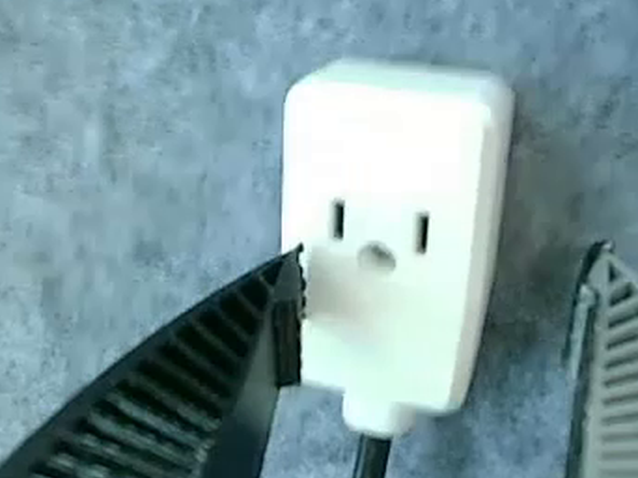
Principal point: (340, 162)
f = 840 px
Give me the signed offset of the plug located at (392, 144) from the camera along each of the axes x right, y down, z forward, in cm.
(0.7, -0.3, 11.6)
